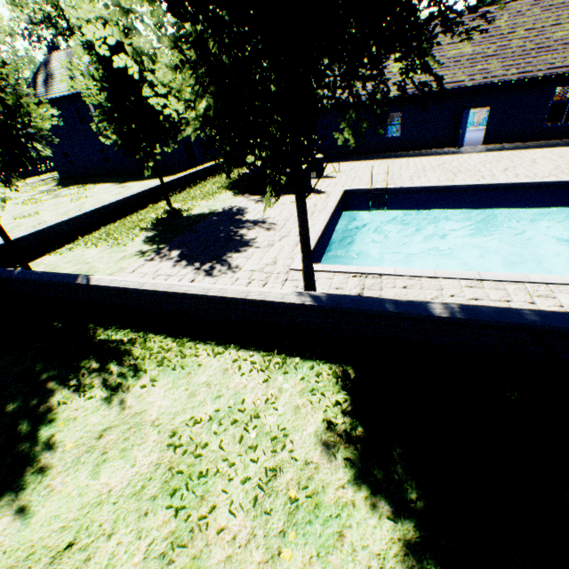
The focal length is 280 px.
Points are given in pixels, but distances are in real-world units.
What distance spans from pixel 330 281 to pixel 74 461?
533 centimetres

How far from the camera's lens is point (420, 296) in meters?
5.73

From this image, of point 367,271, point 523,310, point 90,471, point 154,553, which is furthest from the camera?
point 367,271

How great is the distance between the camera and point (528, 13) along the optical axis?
698 inches

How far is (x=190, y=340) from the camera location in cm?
536

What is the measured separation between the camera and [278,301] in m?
4.82

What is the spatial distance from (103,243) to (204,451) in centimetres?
998

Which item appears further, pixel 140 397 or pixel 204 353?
pixel 204 353

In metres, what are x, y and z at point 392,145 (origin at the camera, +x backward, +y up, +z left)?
(-20.33, 9.94, -7.72)

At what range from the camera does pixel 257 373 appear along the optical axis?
4.52 metres

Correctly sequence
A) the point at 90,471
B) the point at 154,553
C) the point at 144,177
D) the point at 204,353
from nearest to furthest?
the point at 154,553 → the point at 90,471 → the point at 204,353 → the point at 144,177

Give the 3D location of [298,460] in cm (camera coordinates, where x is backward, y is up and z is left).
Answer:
(-333, -206, -16)

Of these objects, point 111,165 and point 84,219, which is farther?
point 111,165

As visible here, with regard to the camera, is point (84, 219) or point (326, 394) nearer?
point (326, 394)

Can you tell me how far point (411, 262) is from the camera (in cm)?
1159

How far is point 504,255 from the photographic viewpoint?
35.0 feet

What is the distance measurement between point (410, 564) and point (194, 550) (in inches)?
78.3

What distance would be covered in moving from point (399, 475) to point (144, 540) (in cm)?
269

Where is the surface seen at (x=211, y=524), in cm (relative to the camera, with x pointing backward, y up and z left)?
(-290, -245, 75)

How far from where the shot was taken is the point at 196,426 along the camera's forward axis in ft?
12.7

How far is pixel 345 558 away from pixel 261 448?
1328 mm

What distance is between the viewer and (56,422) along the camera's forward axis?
417 centimetres

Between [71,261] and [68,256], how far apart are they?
2.38 feet
